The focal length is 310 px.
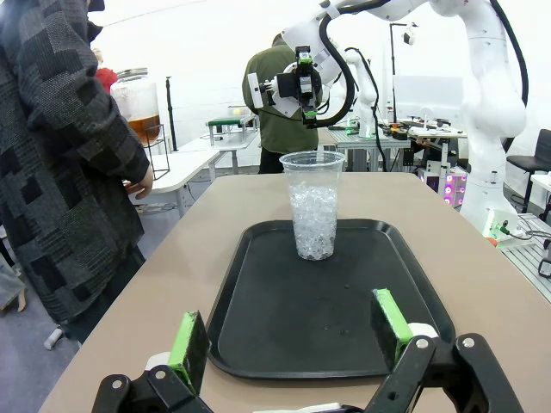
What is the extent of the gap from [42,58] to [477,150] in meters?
0.917

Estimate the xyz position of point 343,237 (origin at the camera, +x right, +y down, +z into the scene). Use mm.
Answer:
(115, 43, 519)

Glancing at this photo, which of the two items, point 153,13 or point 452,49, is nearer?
point 452,49

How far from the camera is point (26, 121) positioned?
35.0cm

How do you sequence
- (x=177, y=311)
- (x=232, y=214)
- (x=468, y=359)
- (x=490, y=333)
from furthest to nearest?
(x=232, y=214), (x=177, y=311), (x=490, y=333), (x=468, y=359)

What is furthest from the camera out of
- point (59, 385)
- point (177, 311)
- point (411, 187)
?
point (411, 187)

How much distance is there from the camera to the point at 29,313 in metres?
1.453

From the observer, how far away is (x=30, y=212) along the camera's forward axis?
14.71 inches

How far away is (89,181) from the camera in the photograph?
0.459 meters

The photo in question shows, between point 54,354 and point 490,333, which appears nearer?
point 490,333

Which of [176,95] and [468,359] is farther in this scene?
[176,95]

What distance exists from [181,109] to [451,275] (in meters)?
3.534

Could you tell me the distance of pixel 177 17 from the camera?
2990 millimetres

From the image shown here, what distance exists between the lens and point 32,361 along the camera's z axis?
3.640 ft

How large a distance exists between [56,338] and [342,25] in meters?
3.640

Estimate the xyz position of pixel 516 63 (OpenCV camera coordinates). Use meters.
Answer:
(2.423, -1.497, 2.211)

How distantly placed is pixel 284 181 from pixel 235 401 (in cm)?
63.6

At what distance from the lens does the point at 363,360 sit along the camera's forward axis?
0.275 m

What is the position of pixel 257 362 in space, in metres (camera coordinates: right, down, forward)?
(-0.018, 0.150, 0.284)

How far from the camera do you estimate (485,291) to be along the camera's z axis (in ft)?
1.135

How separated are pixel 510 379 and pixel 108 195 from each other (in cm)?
64.0

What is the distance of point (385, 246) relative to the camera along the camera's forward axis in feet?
1.570

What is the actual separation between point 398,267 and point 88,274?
0.487m
